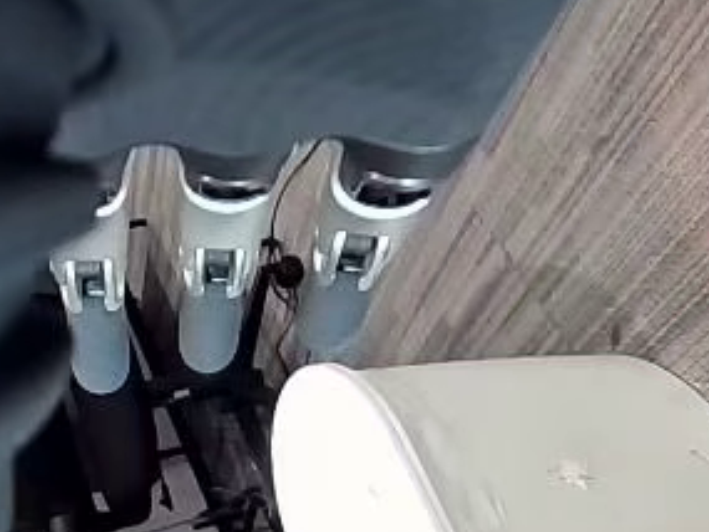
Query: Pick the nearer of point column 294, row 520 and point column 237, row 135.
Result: Point column 237, row 135
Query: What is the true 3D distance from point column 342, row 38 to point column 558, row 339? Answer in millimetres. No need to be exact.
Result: Around 1067 mm
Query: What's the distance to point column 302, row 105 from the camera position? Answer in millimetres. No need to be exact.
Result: Around 78 mm
